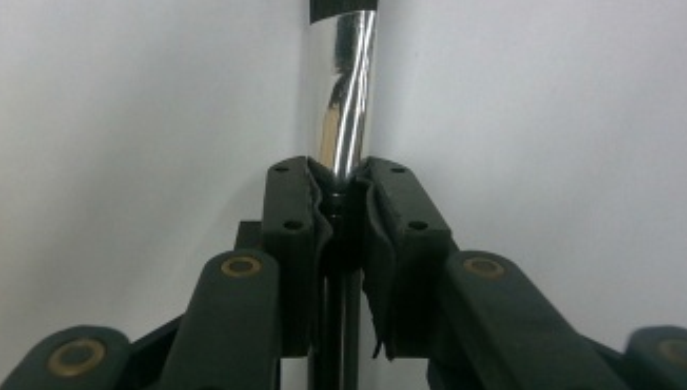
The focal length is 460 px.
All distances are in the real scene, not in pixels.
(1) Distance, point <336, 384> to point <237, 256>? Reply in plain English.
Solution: The actual distance between point <336, 384> and point <237, 256> is close to 4.1 cm.
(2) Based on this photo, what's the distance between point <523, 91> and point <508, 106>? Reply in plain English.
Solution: Point <508, 106> lies at a distance from point <523, 91> of about 0.4 cm.
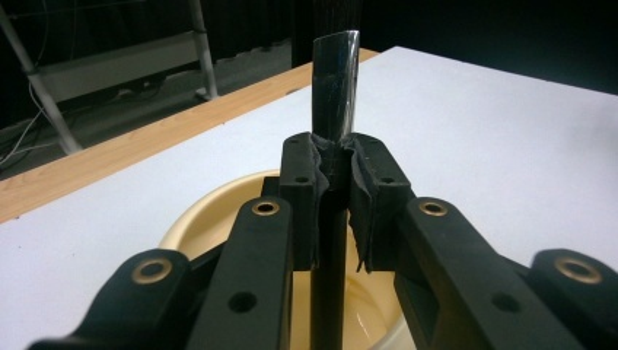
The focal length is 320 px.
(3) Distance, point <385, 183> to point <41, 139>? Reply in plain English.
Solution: The actual distance between point <385, 183> and point <41, 139> is close to 201.6 cm.
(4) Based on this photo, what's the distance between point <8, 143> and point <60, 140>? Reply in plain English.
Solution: Point <60, 140> lies at a distance from point <8, 143> of about 35.1 cm.
